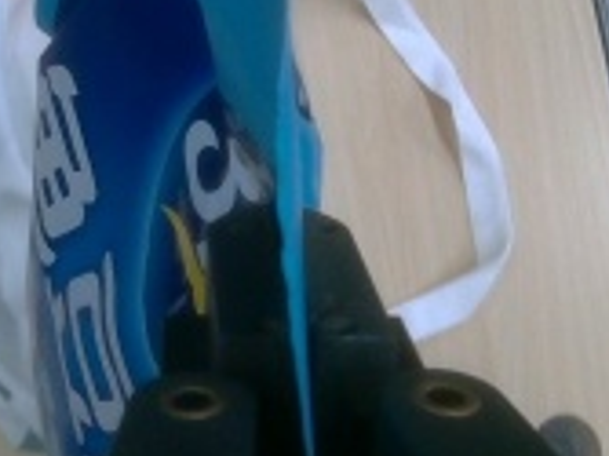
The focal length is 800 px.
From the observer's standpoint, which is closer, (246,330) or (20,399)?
(246,330)

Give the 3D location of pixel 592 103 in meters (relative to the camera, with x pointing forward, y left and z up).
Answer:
(0.531, -0.180, 0.079)

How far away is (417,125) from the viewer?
1.608 ft

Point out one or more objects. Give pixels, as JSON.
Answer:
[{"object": "pouch", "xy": [154, 144]}]

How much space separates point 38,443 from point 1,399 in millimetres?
35

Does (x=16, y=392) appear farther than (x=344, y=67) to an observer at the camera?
No

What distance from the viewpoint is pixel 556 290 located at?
19.99 inches

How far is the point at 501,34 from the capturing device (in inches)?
20.31

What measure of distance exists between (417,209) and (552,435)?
157 millimetres

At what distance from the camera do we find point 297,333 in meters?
0.082

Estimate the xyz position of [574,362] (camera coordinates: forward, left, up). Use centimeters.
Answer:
(50.6, -16.0, -8.1)

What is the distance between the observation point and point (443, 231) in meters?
0.488

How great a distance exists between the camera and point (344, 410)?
0.079 metres

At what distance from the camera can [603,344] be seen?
20.24 inches

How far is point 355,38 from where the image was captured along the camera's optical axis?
0.483 meters

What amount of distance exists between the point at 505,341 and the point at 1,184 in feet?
1.003

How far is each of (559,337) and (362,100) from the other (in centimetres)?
18.6

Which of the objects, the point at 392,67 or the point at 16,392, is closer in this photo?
the point at 16,392
